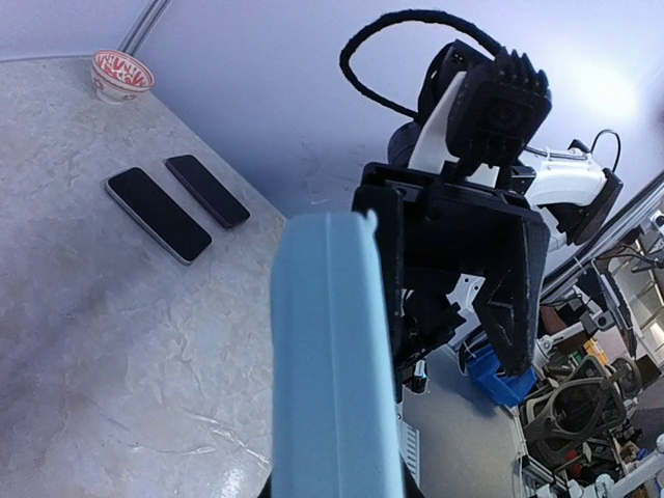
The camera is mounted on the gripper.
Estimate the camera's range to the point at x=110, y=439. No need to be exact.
The camera sees the point at x=110, y=439 at a depth of 21 cm.
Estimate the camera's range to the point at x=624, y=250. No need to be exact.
The camera sees the point at x=624, y=250 at a depth of 64 cm.
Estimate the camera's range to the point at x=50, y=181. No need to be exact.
The camera sees the point at x=50, y=181 at a depth of 31 cm.
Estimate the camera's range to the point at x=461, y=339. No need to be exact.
The camera sees the point at x=461, y=339 at a depth of 81 cm.
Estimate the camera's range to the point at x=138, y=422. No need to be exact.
The camera sees the point at x=138, y=422 at a depth of 24 cm.
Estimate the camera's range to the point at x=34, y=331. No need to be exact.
The camera sees the point at x=34, y=331 at a depth of 22 cm.
